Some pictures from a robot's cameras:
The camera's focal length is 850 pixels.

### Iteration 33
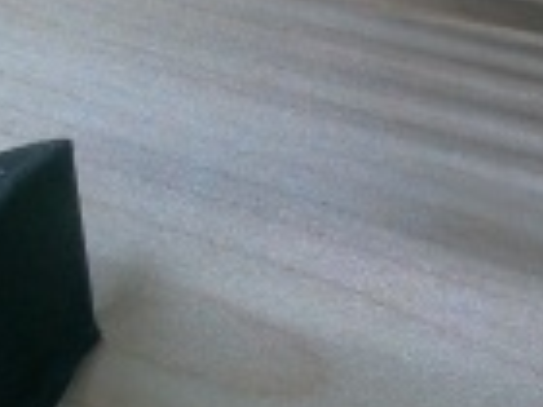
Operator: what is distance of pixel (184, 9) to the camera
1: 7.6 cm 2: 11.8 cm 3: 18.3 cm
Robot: 2
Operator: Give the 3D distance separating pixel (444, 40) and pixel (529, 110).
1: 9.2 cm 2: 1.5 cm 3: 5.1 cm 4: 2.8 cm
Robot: 2
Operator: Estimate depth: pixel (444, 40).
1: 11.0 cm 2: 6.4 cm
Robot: 1

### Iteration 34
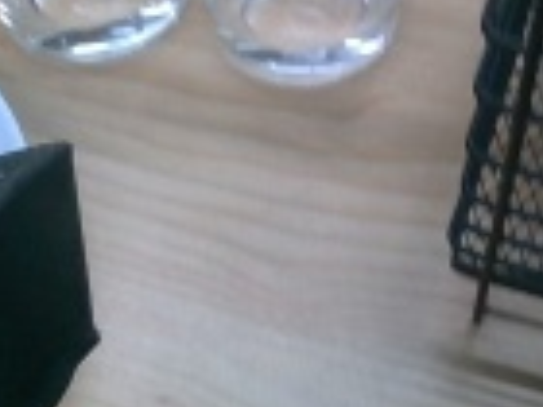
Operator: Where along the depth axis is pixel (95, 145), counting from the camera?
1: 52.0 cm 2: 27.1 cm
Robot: 2
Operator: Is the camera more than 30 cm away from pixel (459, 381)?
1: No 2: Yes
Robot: 1
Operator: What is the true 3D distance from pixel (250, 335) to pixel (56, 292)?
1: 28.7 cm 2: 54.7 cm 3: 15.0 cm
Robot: 3

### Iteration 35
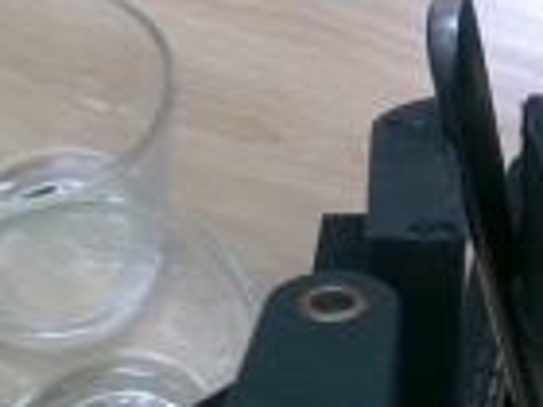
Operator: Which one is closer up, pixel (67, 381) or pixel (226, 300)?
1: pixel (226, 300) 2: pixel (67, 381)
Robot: 1

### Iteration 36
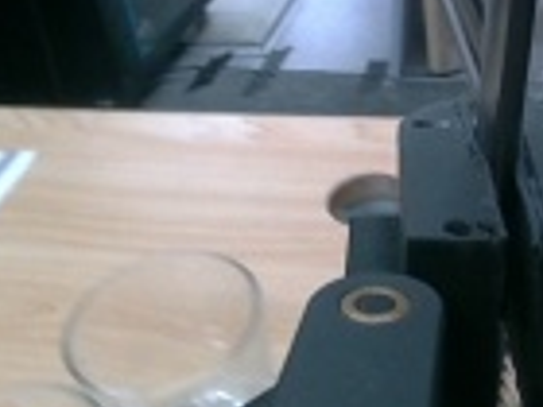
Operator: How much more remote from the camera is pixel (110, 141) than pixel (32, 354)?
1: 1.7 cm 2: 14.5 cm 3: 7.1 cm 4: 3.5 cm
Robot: 2
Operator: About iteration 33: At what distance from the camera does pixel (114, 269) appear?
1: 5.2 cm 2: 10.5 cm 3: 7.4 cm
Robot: 2
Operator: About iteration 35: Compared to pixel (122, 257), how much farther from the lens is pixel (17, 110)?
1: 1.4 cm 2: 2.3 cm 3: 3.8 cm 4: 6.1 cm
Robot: 3
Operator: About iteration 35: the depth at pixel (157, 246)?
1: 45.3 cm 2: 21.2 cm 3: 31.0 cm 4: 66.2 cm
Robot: 2
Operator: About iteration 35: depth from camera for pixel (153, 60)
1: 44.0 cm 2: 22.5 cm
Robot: 2
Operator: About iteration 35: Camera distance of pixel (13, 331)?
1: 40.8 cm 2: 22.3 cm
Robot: 2
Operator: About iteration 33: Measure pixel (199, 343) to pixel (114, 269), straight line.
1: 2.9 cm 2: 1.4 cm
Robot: 2
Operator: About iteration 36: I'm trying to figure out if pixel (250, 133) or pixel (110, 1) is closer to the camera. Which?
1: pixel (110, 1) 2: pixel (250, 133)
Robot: 2
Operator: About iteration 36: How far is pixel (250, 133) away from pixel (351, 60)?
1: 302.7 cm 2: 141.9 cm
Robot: 2
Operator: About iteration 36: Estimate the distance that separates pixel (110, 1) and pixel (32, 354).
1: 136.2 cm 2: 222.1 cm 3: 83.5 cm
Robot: 1
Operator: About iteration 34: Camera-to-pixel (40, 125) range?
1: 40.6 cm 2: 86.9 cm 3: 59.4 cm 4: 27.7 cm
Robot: 4
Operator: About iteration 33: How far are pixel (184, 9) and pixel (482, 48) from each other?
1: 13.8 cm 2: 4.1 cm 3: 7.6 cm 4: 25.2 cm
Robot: 2
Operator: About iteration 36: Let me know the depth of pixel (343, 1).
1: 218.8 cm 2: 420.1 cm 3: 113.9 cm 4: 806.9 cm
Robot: 1
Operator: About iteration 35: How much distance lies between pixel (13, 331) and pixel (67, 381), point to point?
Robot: 3.1 cm
